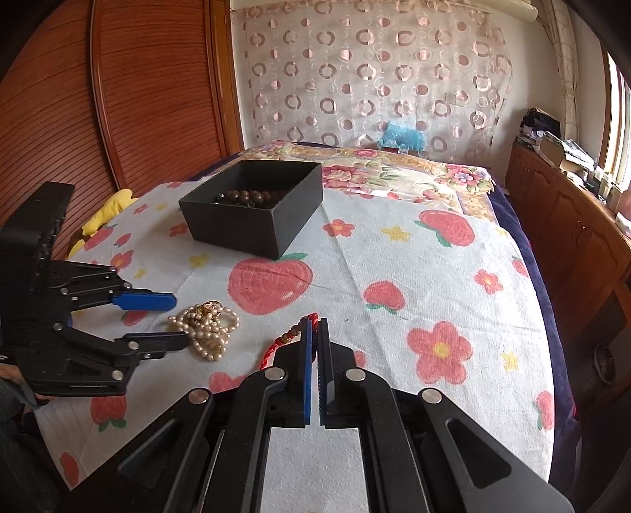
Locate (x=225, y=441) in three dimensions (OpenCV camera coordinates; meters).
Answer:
(-0.023, 0.046, 0.048)

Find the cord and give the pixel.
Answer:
(284, 339)

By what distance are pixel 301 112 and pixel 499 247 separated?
6.918ft

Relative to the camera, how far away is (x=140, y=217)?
34.7 cm

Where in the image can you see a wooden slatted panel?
(118,98)

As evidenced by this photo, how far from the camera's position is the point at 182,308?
0.198 meters

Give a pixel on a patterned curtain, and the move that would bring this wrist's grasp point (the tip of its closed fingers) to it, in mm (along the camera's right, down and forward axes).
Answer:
(375, 79), offset (479, -1510, 1331)

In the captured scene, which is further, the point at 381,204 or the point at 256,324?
the point at 381,204

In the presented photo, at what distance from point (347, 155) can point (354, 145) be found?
2.636 feet

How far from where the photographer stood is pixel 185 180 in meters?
1.058

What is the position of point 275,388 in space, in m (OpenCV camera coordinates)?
(-0.013, 0.041, 0.074)

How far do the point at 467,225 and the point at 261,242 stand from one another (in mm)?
258

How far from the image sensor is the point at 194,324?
172 millimetres

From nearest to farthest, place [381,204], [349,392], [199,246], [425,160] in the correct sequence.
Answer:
[349,392]
[199,246]
[381,204]
[425,160]

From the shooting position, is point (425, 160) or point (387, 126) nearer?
point (425, 160)

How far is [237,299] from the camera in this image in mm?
205

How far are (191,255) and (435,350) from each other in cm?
26.2

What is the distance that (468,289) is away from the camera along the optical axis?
196mm

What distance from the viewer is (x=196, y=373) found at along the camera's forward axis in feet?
0.499

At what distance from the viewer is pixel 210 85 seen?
97.2cm
